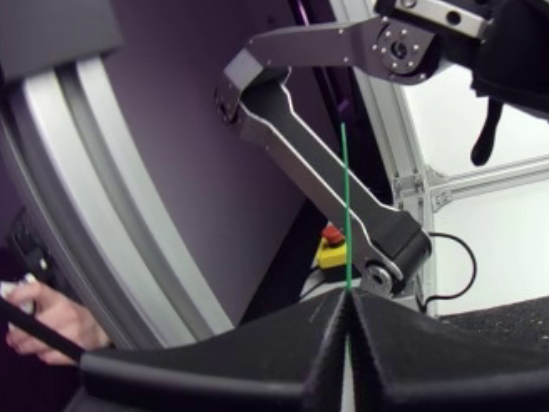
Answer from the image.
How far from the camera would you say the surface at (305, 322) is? 3.0 inches
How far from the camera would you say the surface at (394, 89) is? 26.3 inches
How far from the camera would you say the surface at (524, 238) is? 20.4 inches
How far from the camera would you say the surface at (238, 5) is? 94.5 inches
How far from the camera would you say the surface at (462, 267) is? 21.0 inches
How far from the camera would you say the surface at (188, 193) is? 70.1 inches
